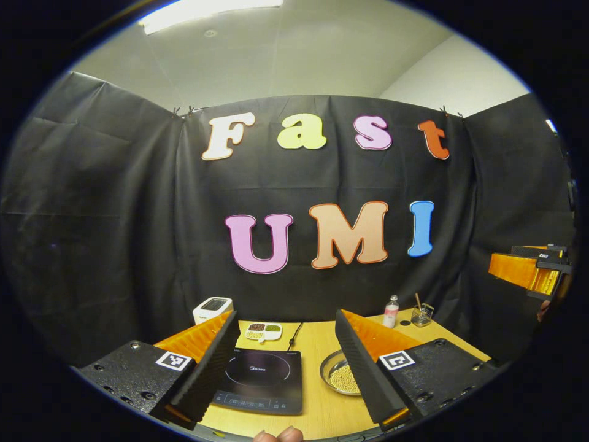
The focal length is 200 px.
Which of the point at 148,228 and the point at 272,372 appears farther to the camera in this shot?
the point at 148,228

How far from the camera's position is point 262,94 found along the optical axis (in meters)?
1.09

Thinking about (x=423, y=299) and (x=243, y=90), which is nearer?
(x=423, y=299)

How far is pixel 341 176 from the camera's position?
84.8 cm

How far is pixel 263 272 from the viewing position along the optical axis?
0.84 m

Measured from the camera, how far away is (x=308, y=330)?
77.6 cm

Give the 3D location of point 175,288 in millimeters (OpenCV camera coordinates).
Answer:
(-601, 384, 810)

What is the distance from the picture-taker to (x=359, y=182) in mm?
842

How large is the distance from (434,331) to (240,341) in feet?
2.87

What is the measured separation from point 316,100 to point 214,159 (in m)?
0.64

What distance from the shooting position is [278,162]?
856mm

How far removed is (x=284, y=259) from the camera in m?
0.84

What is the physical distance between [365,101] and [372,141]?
1.025 feet

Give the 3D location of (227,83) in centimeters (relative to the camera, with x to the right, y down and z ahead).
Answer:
(-48.9, -118.9, 106.5)

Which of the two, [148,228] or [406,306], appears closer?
[148,228]

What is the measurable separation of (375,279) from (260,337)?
60.2cm

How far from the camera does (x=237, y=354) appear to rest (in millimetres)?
512
